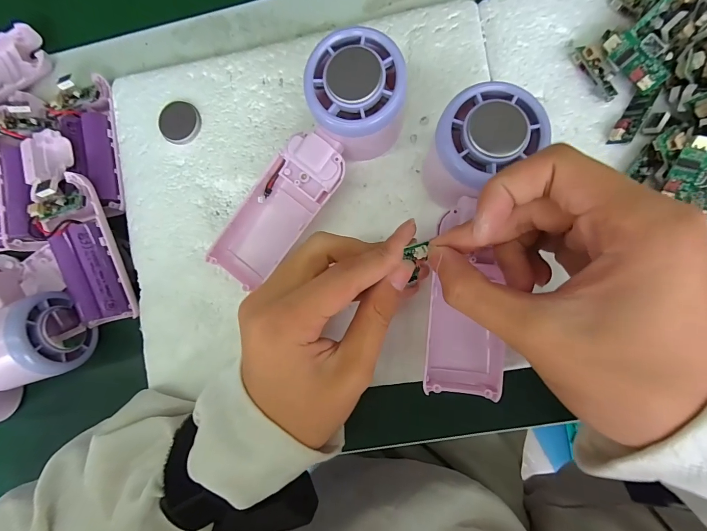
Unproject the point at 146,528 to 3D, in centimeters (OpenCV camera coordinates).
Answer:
(-10.9, 13.9, 17.8)

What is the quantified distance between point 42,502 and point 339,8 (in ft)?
1.223

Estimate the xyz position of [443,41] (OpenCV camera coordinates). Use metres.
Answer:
(0.061, -0.151, 0.228)

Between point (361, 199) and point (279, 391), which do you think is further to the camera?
point (361, 199)

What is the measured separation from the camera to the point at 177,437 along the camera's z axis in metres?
0.201

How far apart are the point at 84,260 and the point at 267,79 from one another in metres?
0.178

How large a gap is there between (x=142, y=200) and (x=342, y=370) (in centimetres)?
19.6

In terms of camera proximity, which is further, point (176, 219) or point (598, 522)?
point (598, 522)

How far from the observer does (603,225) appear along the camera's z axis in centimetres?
11.6

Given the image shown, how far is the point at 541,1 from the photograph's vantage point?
223mm

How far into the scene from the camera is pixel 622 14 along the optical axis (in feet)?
0.708

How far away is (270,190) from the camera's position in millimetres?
219

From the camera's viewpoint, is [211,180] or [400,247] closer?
[400,247]

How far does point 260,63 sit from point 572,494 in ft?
1.462

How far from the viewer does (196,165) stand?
0.804 ft

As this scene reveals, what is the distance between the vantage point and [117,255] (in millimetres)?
240

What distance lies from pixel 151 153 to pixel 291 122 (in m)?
0.105

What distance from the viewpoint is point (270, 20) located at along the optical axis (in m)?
0.252

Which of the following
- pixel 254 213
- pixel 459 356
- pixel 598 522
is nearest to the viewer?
pixel 459 356

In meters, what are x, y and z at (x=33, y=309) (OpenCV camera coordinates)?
(-0.207, 0.028, 0.219)

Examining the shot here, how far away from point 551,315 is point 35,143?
33.6 centimetres

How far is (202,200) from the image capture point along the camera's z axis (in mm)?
244

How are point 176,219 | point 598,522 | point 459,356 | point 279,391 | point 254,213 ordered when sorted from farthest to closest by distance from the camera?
point 598,522, point 176,219, point 254,213, point 459,356, point 279,391
